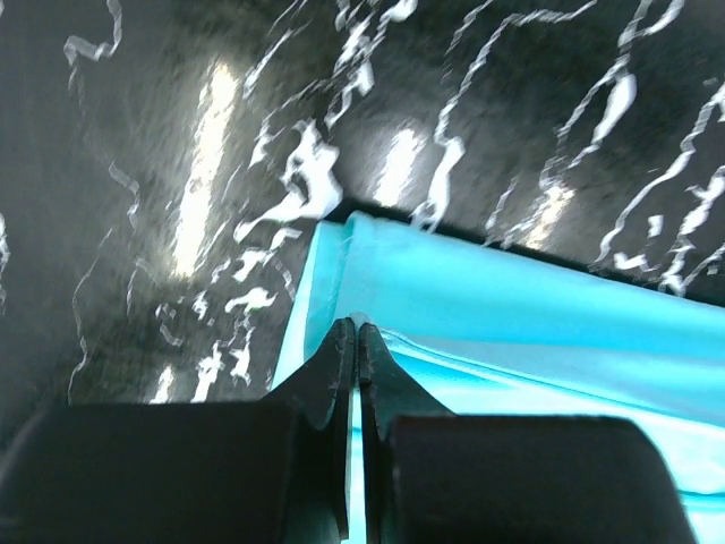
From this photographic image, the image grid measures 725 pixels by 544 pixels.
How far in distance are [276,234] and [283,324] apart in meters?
0.05

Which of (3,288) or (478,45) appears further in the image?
(3,288)

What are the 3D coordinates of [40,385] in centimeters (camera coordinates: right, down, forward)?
(-16.4, 5.6, 22.1)

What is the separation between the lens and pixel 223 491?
3.1cm

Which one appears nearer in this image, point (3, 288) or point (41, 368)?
point (3, 288)

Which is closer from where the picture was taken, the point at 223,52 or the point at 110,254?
the point at 223,52

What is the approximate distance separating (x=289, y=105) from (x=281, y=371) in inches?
5.10

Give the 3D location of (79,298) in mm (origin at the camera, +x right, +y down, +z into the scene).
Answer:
(-130, 10, 200)

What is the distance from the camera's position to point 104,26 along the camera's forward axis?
15.3cm

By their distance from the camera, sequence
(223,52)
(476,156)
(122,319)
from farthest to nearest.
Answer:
(122,319) > (476,156) > (223,52)

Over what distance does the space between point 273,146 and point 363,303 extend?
0.249 ft

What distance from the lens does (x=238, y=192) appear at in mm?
184

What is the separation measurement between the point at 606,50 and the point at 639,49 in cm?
1.4

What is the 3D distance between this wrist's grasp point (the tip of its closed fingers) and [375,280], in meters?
0.05

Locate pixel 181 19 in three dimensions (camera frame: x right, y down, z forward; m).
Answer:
(-0.064, -0.091, 0.154)

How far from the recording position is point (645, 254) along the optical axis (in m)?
0.22

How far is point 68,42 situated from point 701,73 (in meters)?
0.24

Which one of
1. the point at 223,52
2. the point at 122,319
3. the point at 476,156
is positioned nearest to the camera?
the point at 223,52

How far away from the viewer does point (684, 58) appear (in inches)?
6.92

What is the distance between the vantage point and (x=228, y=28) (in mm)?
157

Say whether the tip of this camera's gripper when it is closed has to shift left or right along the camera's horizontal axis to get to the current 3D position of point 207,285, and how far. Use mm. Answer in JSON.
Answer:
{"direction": "left", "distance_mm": 70}

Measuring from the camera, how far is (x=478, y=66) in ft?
0.56

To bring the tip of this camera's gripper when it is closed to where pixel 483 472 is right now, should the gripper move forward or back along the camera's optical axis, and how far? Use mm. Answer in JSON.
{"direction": "back", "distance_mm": 118}

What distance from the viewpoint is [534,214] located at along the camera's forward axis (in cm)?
20.2

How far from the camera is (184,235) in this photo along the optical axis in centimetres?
19.1

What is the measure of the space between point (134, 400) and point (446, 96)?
21.3 centimetres

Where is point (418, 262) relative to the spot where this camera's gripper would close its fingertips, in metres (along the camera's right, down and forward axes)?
(0.026, -0.025, 0.050)
